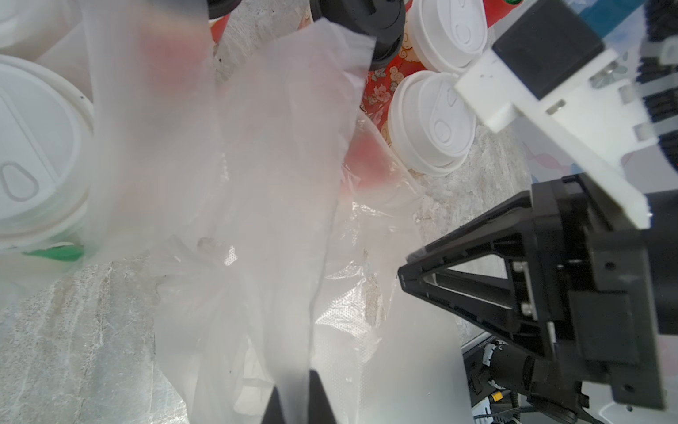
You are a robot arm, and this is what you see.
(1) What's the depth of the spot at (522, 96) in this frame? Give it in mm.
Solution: 134 millimetres
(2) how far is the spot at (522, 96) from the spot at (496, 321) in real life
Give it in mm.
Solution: 106 millimetres
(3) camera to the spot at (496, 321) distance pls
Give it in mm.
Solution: 170 millimetres
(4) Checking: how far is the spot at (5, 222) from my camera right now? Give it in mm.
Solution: 112 millimetres
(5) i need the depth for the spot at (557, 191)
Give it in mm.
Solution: 163 millimetres
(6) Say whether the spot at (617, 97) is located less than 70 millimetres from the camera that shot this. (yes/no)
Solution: no
